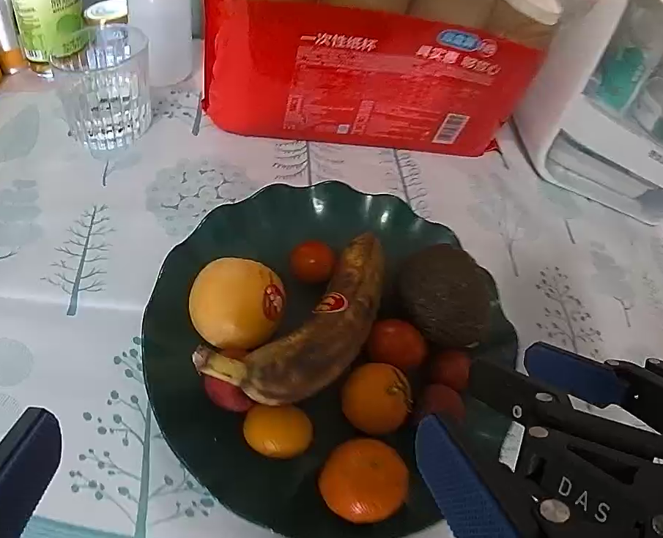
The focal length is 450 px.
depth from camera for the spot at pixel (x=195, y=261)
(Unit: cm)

27.7 centimetres

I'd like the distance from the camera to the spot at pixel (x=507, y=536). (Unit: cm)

7.1 centimetres

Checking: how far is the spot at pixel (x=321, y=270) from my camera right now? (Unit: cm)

28.9 centimetres

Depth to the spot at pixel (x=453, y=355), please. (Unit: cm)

27.4 centimetres

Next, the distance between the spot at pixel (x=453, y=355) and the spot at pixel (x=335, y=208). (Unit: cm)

13.3 centimetres

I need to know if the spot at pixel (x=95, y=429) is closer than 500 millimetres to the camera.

yes

